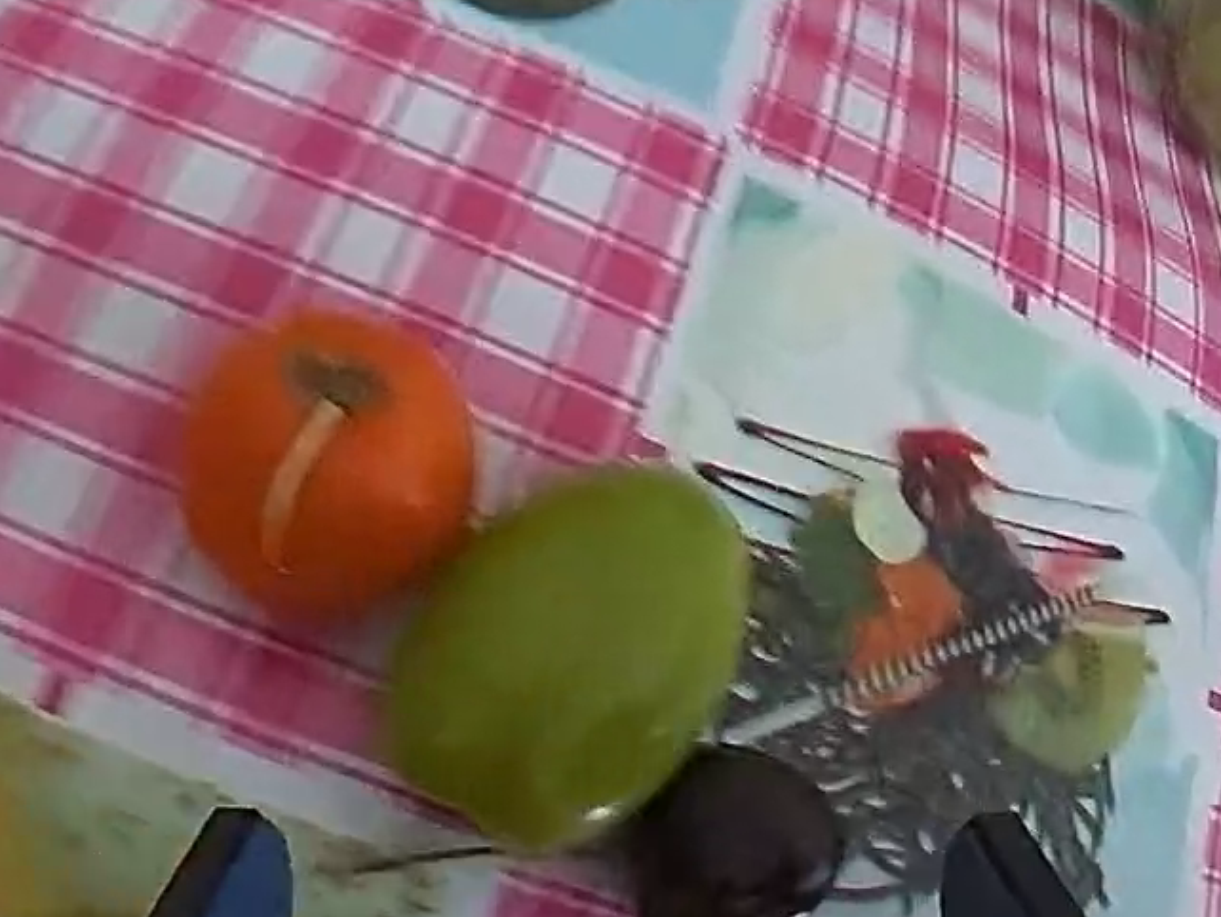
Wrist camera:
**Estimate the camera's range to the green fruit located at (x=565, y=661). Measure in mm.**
127 mm

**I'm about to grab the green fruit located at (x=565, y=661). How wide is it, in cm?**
3.6 cm

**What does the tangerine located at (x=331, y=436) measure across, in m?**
0.034 m

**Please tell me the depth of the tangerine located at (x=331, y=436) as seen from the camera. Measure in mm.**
126 mm

